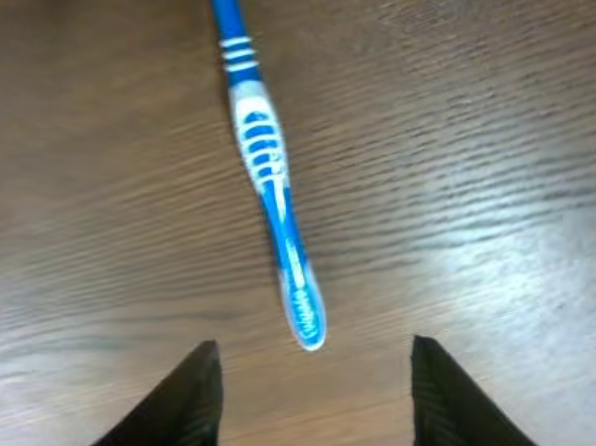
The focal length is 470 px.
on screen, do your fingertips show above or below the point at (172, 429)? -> above
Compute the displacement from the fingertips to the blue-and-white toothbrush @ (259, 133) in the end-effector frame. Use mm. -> left by 15, up by 26, forward by 75
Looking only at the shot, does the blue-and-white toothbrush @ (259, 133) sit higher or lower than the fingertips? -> higher
